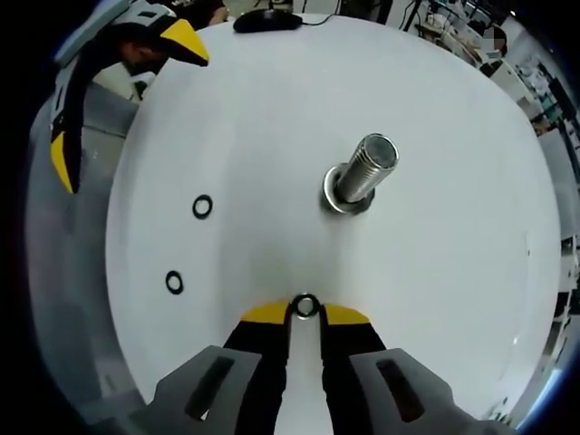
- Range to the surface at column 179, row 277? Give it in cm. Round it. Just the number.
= 13
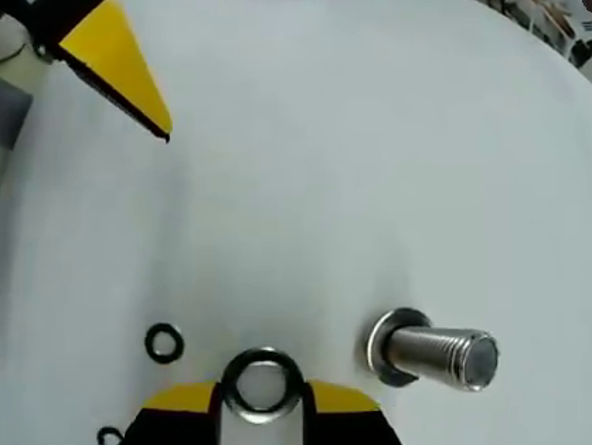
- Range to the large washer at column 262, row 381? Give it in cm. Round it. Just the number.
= 12
